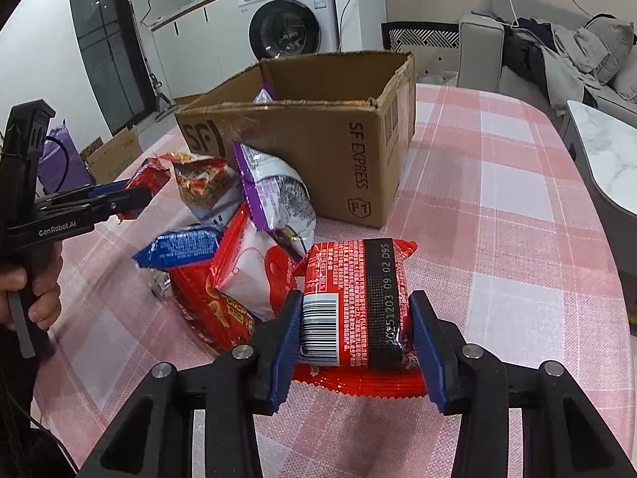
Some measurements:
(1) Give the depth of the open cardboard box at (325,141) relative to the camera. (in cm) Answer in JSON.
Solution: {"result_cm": 20.6}
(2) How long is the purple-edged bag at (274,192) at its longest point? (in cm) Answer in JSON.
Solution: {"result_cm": 8.7}
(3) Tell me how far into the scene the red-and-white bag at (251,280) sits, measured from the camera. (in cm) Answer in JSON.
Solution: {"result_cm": 16.6}
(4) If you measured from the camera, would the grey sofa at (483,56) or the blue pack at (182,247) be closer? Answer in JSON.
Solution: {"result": "blue pack"}
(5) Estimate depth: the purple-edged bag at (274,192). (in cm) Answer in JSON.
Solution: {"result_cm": 20.2}
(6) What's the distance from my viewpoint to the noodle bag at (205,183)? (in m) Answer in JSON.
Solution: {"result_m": 0.209}
